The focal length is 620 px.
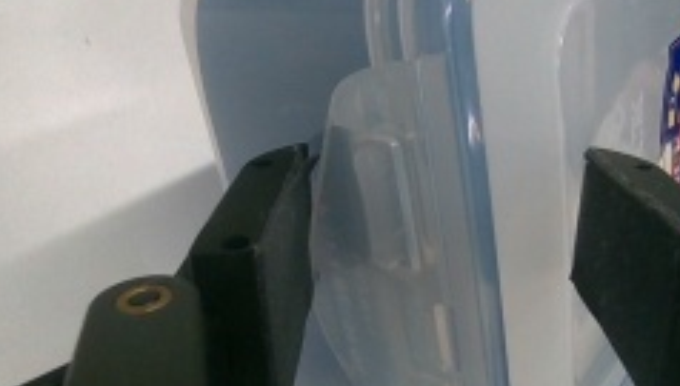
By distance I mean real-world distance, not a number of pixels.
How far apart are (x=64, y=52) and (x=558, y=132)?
0.439 feet

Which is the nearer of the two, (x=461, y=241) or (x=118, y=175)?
(x=461, y=241)

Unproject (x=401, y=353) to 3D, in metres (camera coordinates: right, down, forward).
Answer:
(0.011, 0.027, 0.105)

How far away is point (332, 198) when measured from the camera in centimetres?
10.4

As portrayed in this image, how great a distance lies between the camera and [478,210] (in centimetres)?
9.0

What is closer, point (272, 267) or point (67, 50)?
point (272, 267)

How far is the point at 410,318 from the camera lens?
0.101 m

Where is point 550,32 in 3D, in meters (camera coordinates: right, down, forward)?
(0.038, -0.029, 0.108)

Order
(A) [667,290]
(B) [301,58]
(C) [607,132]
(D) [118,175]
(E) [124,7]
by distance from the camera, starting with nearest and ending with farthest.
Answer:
(A) [667,290] → (B) [301,58] → (C) [607,132] → (D) [118,175] → (E) [124,7]

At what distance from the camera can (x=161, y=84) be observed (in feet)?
0.616

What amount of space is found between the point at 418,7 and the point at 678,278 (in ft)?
0.156

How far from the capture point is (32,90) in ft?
0.554

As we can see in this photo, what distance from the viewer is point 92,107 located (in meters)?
0.175

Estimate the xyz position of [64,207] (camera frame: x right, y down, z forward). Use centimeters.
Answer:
(-6.7, 0.4, 16.0)

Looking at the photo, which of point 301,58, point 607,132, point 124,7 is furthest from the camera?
point 124,7

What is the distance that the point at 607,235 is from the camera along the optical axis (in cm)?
8.8

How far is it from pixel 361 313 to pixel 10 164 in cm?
10.1

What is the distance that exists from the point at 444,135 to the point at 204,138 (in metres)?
0.114

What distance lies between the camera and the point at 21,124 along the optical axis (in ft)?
0.537

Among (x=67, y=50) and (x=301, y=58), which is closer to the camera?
(x=301, y=58)

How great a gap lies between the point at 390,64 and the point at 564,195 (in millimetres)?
52

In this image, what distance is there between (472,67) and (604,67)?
0.207ft

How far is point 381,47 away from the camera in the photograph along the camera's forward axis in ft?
0.292
